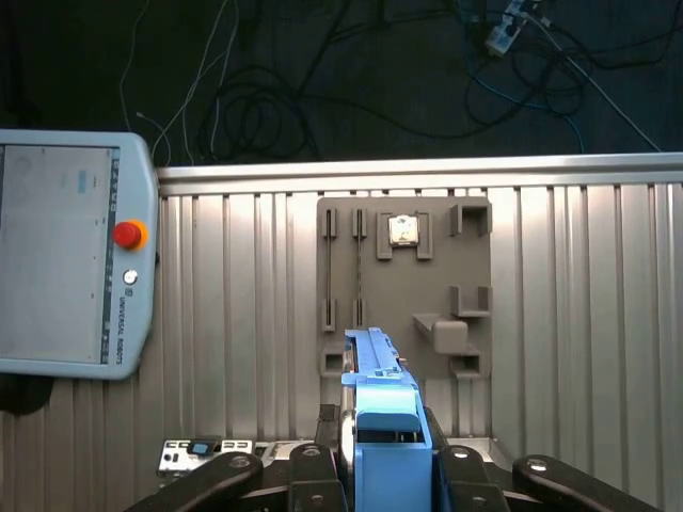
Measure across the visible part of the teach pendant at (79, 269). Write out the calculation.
Real size ≈ 29.6 cm
Edge pixels: (79, 131), (79, 377)
Size in pixels = 377 - 131 = 246 px
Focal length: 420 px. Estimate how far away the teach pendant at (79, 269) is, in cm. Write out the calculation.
Distance from the camera = focal length × real size / size in pixels = 420 × 29.6 / 246 = 50.5 cm
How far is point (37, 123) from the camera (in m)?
1.430
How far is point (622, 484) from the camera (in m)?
0.496
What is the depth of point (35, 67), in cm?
143.4
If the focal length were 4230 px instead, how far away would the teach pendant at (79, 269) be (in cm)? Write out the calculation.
Distance from the camera = focal length × real size / size in pixels = 4230 × 29.6 / 246 = 509.0 cm
